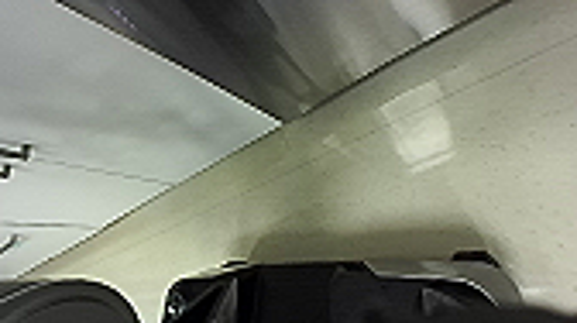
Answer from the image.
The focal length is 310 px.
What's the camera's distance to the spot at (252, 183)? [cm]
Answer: It's about 99.4cm away.
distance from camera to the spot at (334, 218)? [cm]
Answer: About 81.8cm.
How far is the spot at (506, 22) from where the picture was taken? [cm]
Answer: Somewhere near 69.0cm.
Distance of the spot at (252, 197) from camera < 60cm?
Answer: Nope
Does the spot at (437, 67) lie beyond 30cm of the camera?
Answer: Yep
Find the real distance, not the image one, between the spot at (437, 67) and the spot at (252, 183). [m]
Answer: I'd say 0.614m.
